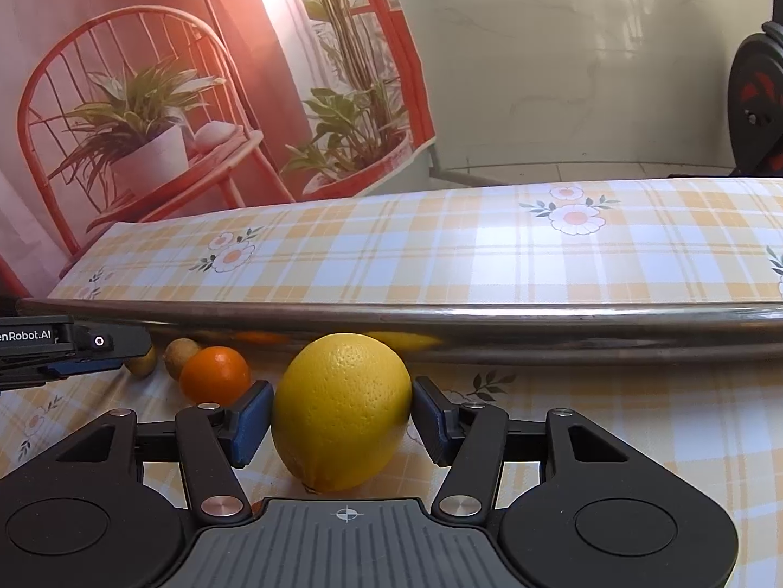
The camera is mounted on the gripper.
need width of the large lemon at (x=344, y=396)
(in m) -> roughly 0.043 meters
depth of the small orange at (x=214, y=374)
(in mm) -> roughly 197 millimeters
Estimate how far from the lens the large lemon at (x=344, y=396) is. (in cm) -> roughly 11.7 centimeters
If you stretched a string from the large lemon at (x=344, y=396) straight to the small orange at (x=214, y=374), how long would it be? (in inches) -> roughly 4.1 inches
